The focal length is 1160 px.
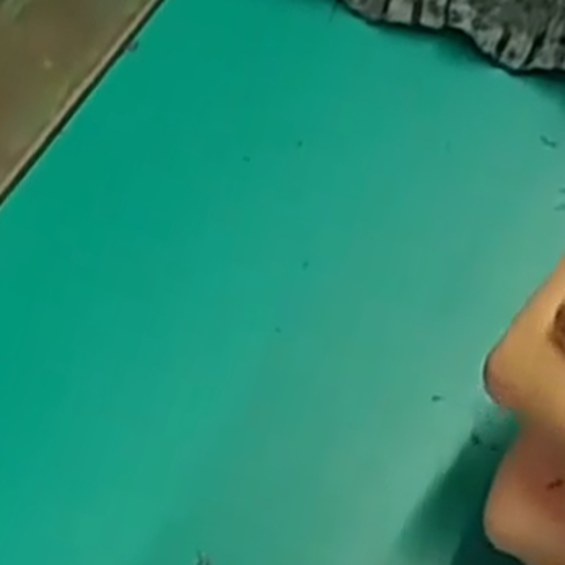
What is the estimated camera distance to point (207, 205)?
36.1 centimetres

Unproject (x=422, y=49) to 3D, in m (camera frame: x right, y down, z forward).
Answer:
(0.047, -0.078, 0.386)

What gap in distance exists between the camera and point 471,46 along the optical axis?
0.381 meters

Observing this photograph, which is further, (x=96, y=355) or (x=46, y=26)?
(x=46, y=26)

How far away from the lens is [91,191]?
356 mm

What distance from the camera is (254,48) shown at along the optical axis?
0.382 metres

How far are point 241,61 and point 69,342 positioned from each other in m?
0.111

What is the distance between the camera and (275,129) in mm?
374

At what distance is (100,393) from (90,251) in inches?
1.76

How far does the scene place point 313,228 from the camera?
0.358 metres

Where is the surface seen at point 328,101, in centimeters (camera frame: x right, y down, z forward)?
(1.5, -5.9, 37.9)

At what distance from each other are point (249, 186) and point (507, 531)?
145 millimetres

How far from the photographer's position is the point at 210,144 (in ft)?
1.215

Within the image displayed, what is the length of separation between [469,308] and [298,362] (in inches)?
2.13

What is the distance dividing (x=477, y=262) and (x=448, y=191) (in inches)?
1.06

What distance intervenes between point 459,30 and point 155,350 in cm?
14.6

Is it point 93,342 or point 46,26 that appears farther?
point 46,26

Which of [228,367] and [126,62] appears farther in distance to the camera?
[126,62]

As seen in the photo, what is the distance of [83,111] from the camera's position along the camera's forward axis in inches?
14.53

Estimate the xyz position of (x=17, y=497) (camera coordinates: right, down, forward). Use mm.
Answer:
(-74, 60, 323)

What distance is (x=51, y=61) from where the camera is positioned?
0.384 meters
